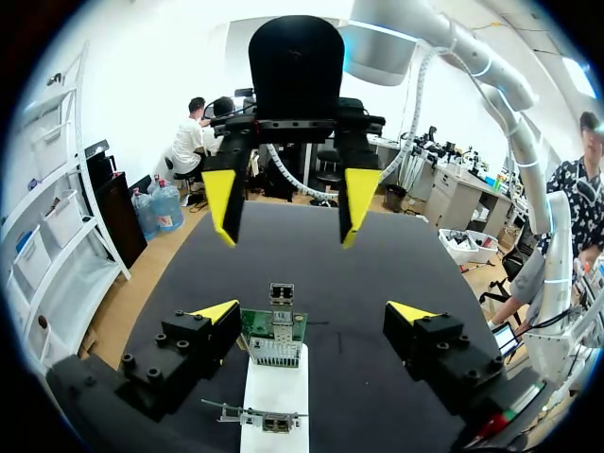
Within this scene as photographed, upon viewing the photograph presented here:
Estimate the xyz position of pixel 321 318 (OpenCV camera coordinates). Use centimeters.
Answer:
(3.1, 14.6, 29.3)

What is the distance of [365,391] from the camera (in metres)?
0.190

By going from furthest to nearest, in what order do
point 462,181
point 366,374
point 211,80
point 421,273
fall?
1. point 211,80
2. point 462,181
3. point 421,273
4. point 366,374

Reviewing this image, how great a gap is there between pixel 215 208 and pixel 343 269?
32.3cm

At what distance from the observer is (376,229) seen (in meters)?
0.511

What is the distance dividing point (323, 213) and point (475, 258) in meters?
1.931

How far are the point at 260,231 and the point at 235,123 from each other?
35.4 cm

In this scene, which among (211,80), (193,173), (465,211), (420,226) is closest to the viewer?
(420,226)

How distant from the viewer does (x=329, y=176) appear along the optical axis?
2.103 metres

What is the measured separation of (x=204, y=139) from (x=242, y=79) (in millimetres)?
1370

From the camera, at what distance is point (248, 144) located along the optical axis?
0.442 ft

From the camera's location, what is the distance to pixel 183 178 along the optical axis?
6.346 feet

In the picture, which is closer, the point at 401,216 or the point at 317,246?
the point at 317,246

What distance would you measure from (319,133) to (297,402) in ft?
0.963

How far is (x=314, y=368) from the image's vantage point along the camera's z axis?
0.222 meters

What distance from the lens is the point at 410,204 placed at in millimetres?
2352

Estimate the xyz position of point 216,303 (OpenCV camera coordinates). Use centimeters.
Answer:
(-14.6, 12.8, 29.8)

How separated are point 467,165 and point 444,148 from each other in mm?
1017

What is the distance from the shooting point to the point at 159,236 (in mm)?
1549

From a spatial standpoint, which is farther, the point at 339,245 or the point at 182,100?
the point at 182,100

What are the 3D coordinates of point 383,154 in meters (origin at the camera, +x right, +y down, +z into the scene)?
(1.060, -0.956, 2.350)

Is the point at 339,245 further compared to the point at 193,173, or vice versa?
the point at 193,173

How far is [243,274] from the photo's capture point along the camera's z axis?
357mm
